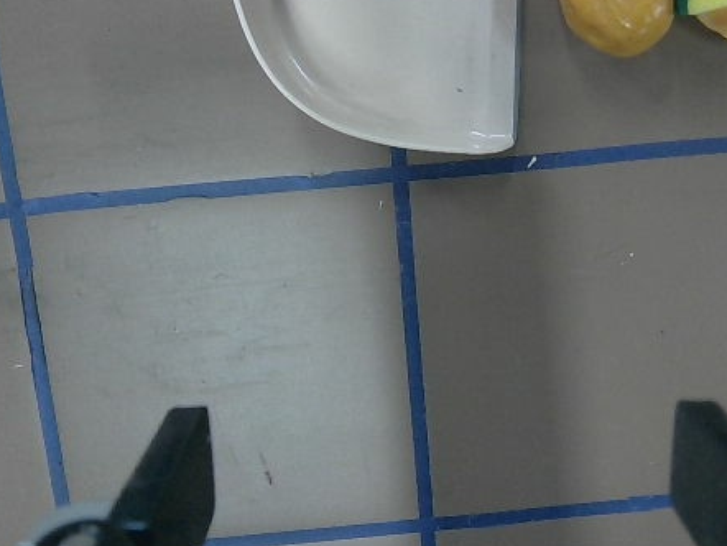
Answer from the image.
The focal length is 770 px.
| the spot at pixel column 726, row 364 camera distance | 0.499 m. |
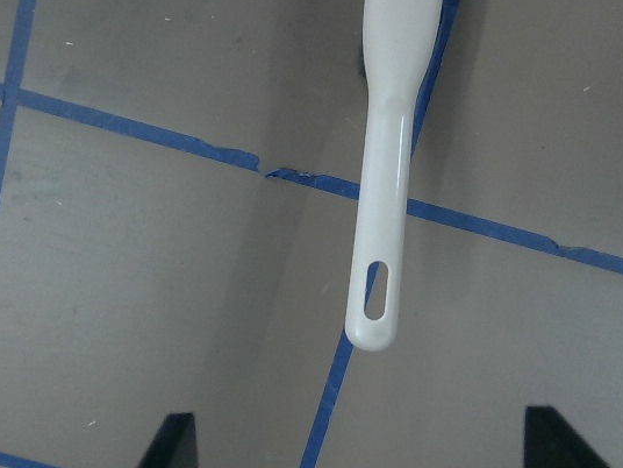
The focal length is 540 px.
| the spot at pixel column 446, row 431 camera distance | 0.358 m. |
